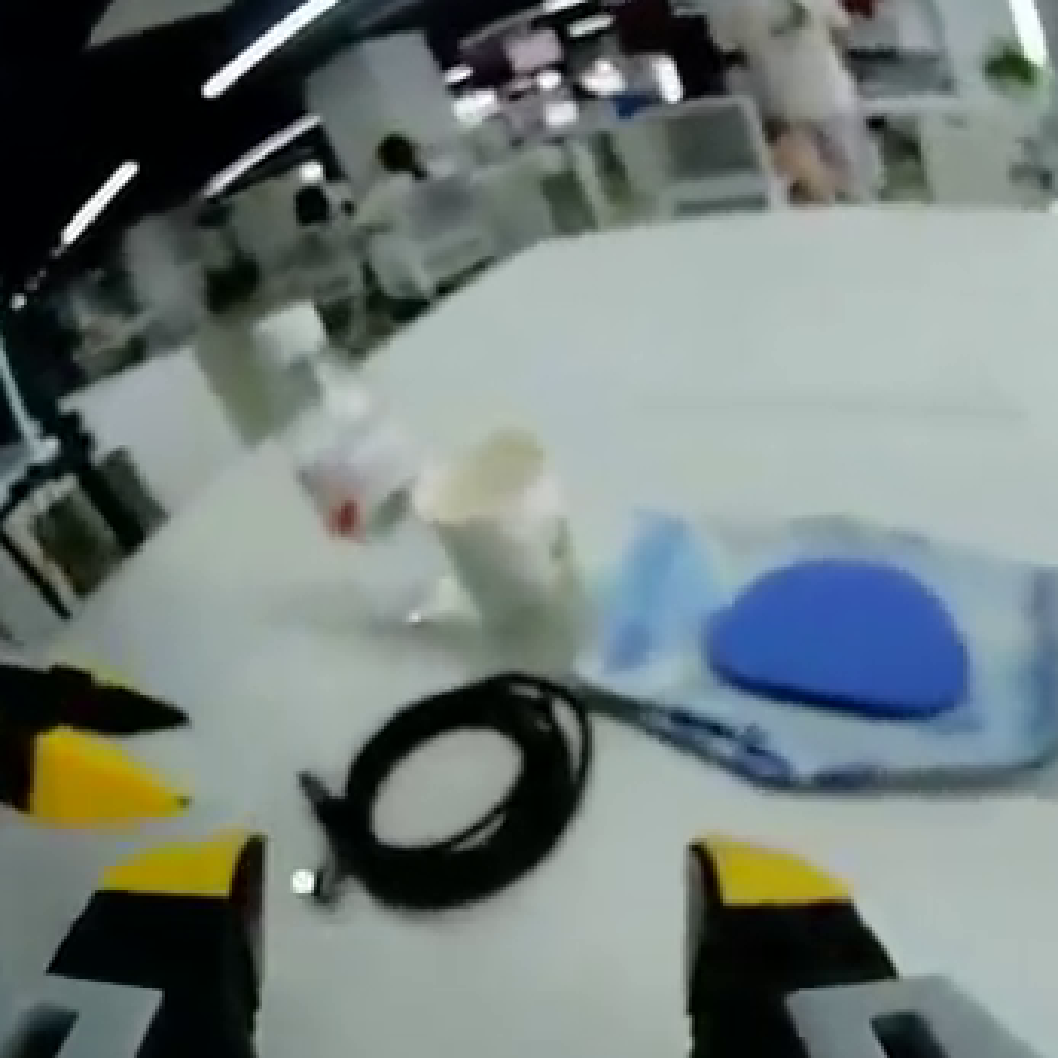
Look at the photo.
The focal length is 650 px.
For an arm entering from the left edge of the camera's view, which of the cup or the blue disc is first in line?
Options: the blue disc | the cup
the cup
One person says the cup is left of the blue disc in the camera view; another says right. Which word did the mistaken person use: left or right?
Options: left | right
right
